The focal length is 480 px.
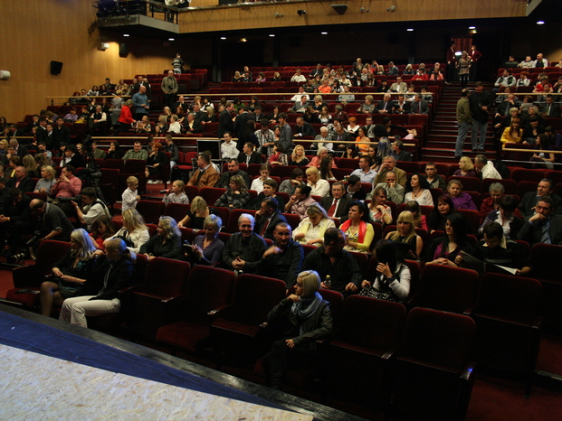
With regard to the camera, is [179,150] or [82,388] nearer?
[82,388]

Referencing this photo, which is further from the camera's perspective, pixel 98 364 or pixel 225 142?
pixel 225 142

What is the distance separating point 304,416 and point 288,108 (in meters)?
9.30

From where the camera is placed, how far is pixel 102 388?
1.40 metres

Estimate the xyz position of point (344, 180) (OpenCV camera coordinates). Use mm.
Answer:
(768, -368, 5805)

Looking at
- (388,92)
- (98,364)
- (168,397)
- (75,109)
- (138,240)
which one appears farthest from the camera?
(75,109)

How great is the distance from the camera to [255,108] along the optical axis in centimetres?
961

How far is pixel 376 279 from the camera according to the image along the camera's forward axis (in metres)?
3.24

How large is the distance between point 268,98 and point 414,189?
7.02m

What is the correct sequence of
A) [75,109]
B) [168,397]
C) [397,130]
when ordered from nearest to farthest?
[168,397]
[397,130]
[75,109]

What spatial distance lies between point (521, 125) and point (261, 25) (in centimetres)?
945

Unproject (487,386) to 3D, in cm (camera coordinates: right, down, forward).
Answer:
(128, 109, 297)

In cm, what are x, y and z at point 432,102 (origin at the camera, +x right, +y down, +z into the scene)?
(299, -214, 948)

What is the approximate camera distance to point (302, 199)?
486 centimetres

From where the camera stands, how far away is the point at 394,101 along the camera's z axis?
9145mm

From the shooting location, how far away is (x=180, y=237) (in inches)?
161

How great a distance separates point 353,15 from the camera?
13.5m

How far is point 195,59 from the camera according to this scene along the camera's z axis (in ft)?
59.5

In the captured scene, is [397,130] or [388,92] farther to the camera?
[388,92]

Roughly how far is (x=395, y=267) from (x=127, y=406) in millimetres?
2235

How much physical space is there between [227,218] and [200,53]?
1468 centimetres

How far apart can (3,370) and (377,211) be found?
352 centimetres

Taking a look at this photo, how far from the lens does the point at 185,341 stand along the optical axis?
122 inches
